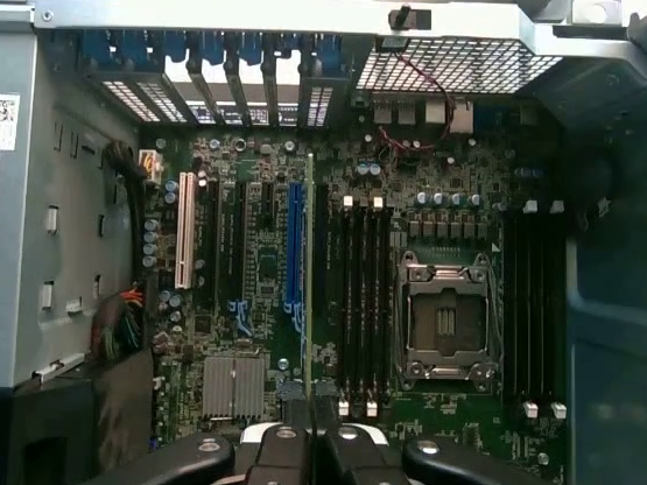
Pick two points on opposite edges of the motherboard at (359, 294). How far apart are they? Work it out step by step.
Physical size ≈ 30.7 cm
Edge pixels: (157, 296), (563, 292)
Size in the image = √((563 − 157)² + (296 − 292)²) = 406 px
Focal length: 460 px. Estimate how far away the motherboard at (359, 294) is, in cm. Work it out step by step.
Depth = focal length × physical size / size in the image = 460 × 30.7 / 406 = 34.8 cm
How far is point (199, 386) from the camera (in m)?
0.343
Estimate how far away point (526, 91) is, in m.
0.313
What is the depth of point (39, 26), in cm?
20.9
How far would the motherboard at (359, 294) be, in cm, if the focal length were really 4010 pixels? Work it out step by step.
Depth = focal length × physical size / size in the image = 4010 × 30.7 / 406 = 303.2 cm
